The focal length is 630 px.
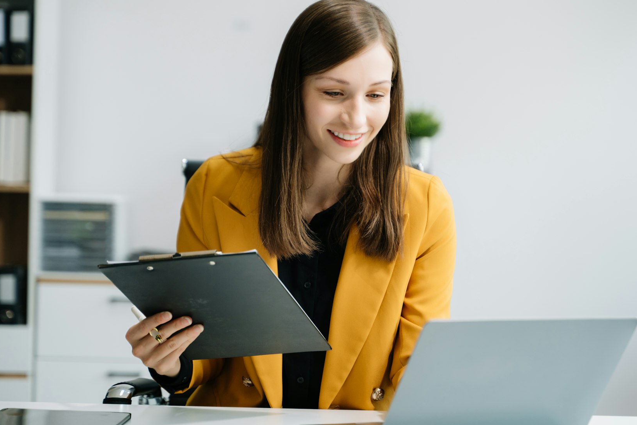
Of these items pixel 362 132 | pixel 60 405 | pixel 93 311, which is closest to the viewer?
pixel 60 405

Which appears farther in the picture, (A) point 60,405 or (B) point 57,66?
(B) point 57,66

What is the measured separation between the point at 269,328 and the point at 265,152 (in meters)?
0.48

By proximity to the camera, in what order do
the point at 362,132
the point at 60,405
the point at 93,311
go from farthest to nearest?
the point at 93,311, the point at 362,132, the point at 60,405

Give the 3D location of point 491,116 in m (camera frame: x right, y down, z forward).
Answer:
(0.81, -0.45, 2.91)

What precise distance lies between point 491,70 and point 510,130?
294 mm

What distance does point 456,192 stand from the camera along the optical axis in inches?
116

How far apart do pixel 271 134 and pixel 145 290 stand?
0.52 meters

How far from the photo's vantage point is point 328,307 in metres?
1.28

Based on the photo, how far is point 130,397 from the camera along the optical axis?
1156 mm

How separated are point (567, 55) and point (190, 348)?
8.10 ft

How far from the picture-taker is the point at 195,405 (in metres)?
1.29

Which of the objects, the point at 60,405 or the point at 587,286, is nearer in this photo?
the point at 60,405

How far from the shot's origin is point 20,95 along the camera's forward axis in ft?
9.44

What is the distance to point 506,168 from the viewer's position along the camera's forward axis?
291 cm

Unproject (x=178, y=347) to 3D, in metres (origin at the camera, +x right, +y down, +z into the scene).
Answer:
(-0.23, 0.22, 1.01)

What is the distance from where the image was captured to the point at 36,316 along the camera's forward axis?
257 cm

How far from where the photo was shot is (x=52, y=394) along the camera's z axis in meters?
2.56

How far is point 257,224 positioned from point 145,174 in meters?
1.80

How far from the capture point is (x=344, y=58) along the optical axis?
116 cm

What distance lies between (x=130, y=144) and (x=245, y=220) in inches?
72.2

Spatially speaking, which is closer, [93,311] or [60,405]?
[60,405]

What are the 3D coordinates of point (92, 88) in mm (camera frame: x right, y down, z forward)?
(-1064, -585, 2933)
